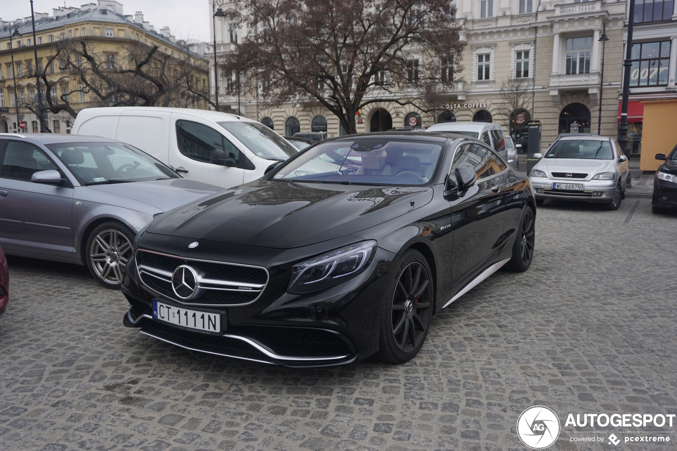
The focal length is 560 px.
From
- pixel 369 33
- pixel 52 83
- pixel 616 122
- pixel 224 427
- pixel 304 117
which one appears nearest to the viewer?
pixel 224 427

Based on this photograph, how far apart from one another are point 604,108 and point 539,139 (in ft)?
52.6

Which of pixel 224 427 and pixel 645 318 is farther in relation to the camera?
pixel 645 318

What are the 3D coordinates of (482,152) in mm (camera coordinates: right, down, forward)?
(1420, -716, 5465)

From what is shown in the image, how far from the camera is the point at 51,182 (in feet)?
18.2

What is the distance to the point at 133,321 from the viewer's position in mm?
3637

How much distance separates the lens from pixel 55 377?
3.48 m

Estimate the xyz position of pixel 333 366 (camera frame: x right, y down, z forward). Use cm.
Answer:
(-3, 86, 336)

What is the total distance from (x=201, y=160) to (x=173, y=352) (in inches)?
194

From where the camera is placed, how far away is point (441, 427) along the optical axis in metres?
2.89

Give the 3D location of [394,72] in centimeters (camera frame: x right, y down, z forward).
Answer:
(235, -640, 2327)

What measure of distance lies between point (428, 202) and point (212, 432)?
2144mm

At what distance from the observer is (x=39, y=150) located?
5961 mm

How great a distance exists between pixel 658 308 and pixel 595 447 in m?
2.74

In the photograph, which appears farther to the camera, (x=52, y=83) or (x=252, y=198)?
(x=52, y=83)

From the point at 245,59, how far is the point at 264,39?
3.95 feet

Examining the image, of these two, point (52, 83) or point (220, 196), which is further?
point (52, 83)

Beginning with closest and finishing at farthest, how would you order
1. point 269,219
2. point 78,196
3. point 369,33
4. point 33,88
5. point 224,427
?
point 224,427, point 269,219, point 78,196, point 369,33, point 33,88

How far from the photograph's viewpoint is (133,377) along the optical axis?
3.47 m

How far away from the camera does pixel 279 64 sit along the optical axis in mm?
22984

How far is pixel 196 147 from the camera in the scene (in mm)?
8414

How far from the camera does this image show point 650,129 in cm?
2016

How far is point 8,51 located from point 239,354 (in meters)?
86.4
